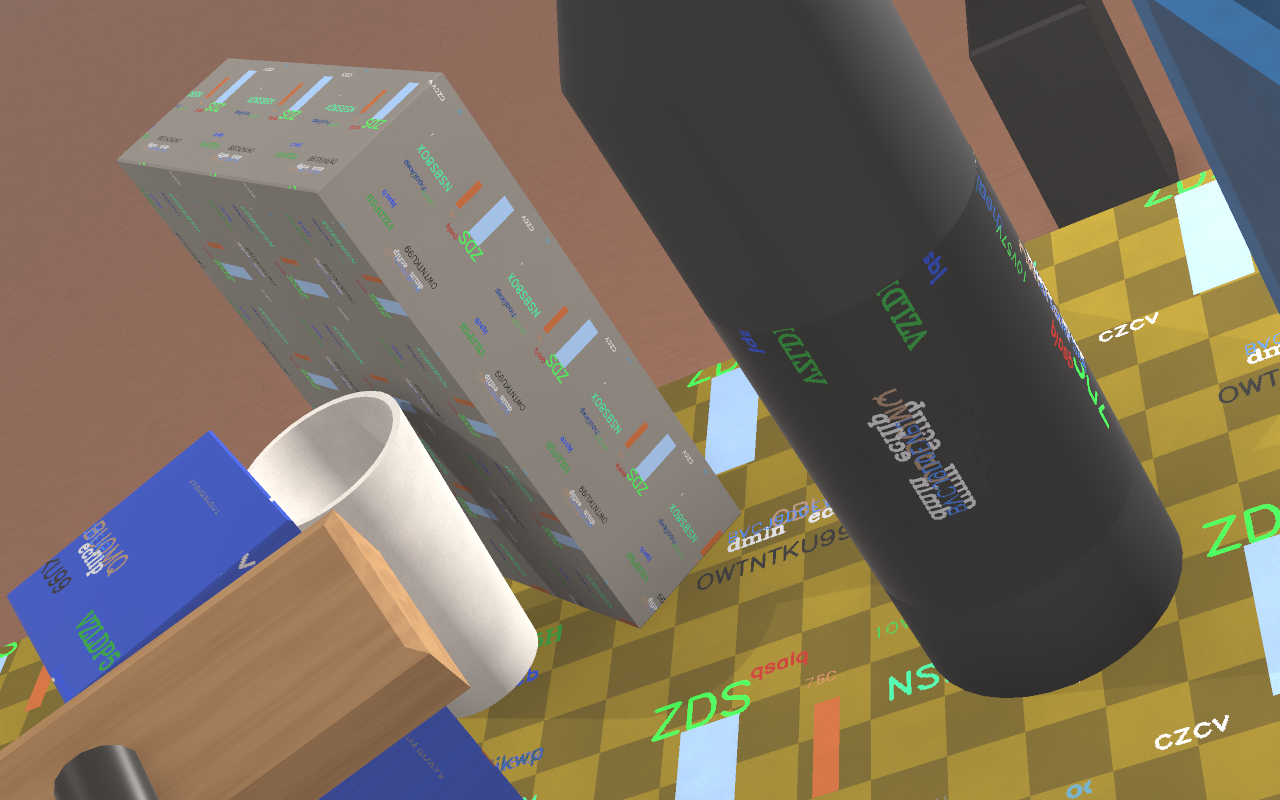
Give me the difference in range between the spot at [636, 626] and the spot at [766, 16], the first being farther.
approx. 0.250m
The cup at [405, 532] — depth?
approx. 0.774m
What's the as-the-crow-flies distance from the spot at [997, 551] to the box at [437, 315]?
approx. 0.204m
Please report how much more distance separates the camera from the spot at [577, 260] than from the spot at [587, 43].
approx. 2.307m
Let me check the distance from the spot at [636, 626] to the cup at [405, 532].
approx. 0.094m
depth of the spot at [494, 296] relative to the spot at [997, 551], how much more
approx. 0.100m
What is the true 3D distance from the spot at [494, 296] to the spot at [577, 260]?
approx. 2.139m
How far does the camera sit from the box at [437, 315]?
approx. 0.737m
